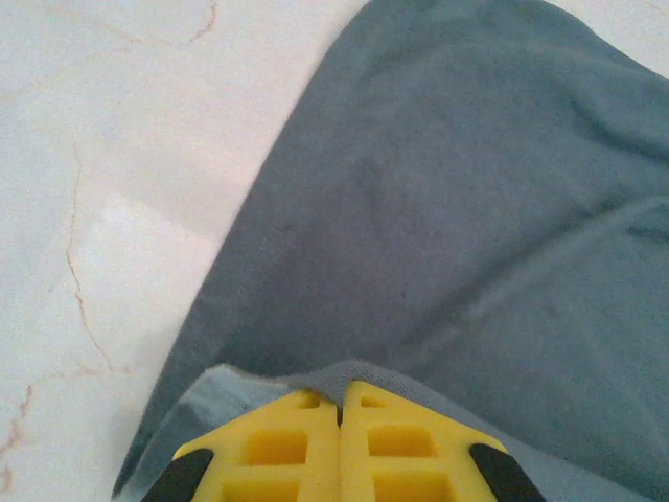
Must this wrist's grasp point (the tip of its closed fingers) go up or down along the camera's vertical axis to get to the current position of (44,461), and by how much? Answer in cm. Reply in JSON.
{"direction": "down", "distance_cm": 3.7}

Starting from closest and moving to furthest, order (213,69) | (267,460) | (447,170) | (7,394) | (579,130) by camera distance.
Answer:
(267,460)
(7,394)
(213,69)
(447,170)
(579,130)

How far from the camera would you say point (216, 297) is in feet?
0.555

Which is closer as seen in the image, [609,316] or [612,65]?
[609,316]

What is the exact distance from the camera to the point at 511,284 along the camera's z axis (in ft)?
0.723

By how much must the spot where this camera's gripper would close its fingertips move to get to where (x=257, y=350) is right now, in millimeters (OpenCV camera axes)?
(-34, 7, 76)

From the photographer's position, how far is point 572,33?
0.932ft

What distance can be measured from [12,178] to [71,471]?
0.356ft

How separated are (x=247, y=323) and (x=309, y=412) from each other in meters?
0.100

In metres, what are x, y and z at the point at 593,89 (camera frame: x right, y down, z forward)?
(0.177, -0.110, 0.279)

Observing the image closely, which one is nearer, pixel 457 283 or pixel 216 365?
pixel 216 365

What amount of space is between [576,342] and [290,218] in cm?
17.3

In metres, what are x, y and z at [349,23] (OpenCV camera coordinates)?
(0.008, -0.123, 0.221)

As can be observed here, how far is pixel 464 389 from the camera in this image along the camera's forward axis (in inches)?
7.80

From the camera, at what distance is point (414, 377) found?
19.0 centimetres

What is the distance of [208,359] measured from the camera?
0.534ft

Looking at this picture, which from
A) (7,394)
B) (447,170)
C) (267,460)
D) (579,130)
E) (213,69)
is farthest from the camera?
(579,130)

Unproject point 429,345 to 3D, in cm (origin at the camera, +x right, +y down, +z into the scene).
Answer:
(4.5, 4.6, 19.6)

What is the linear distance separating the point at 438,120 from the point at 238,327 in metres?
0.153

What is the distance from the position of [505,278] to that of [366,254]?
0.267 feet

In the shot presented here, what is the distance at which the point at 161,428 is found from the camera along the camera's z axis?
0.489 feet

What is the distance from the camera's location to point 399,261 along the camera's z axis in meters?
0.201

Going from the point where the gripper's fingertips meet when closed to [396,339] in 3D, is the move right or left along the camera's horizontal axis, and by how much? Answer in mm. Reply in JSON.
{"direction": "right", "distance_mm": 27}

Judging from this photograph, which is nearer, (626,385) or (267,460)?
(267,460)

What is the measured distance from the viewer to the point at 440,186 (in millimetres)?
218

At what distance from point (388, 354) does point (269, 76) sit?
5.65 inches

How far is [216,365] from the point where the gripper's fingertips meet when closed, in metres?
0.086
